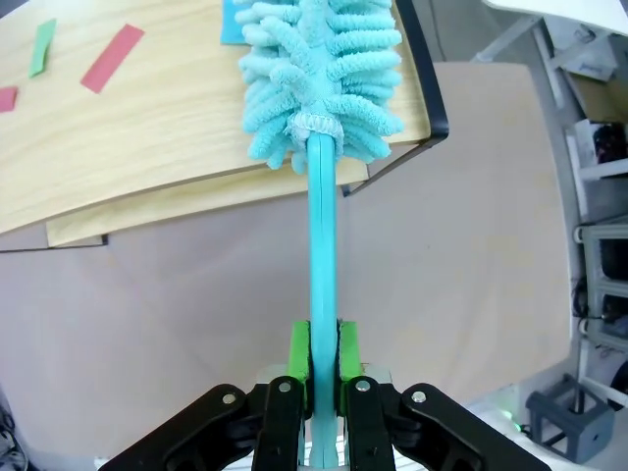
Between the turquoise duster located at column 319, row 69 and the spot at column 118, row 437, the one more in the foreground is the turquoise duster located at column 319, row 69.
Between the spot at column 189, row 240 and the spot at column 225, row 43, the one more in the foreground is the spot at column 225, row 43.
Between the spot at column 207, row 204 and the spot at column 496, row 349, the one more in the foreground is the spot at column 207, row 204.
